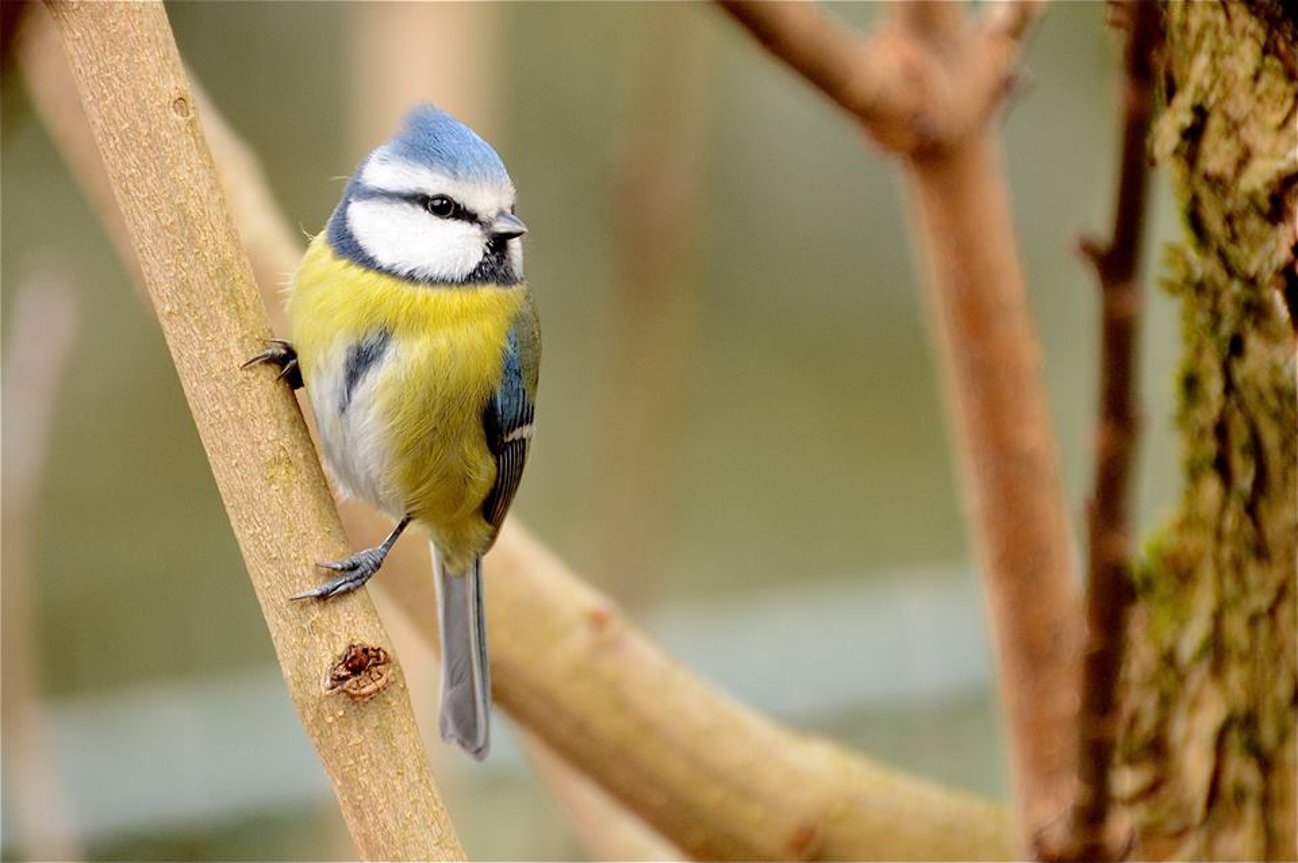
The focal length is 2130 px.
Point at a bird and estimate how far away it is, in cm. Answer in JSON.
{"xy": [423, 369], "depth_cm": 35.9}
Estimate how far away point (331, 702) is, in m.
0.274
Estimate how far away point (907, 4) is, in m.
0.374
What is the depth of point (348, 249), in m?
0.359
